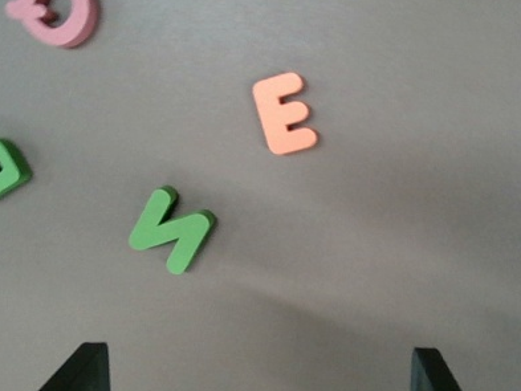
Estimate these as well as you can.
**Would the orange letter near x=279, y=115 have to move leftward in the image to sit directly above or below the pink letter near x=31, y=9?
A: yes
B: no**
A: yes

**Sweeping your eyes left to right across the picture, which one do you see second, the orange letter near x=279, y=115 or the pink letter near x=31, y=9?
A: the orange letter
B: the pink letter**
A: the orange letter

